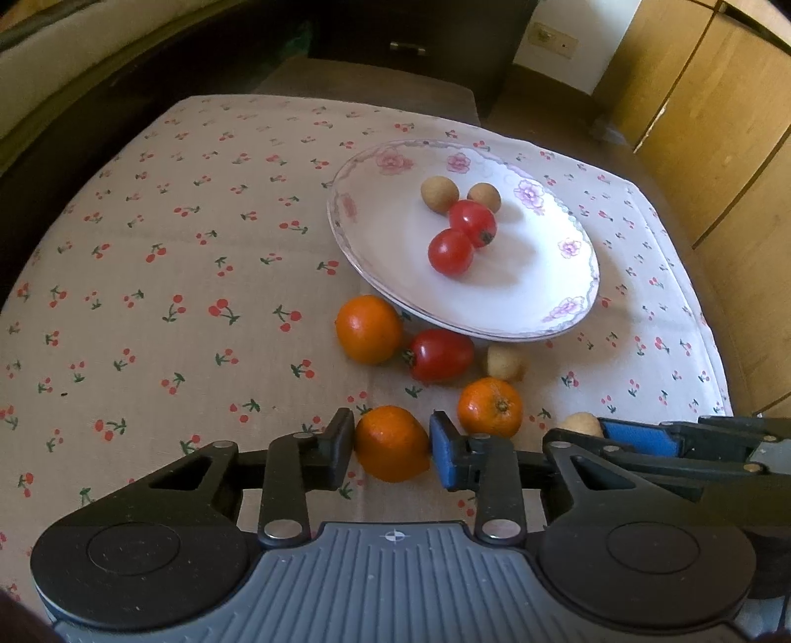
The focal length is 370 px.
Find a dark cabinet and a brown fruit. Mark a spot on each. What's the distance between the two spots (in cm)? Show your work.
Dark cabinet: pixel (410, 39), depth ≈ 72.1 cm
Brown fruit: pixel (504, 363), depth ≈ 18.7 cm
Difference in the image plane ≈ 77.1 cm
Depth difference = 72.1 − 18.7 = 53.4 cm
Distance = √(difference in the image plane² + depth difference²) = √(77.1² + 53.4²) = 93.8 cm
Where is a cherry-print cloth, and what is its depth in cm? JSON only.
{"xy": [148, 276], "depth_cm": 18.7}
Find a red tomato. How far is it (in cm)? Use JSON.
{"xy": [439, 355], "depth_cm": 17.8}
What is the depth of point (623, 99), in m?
0.88
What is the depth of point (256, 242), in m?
0.22
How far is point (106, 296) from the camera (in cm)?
17.3
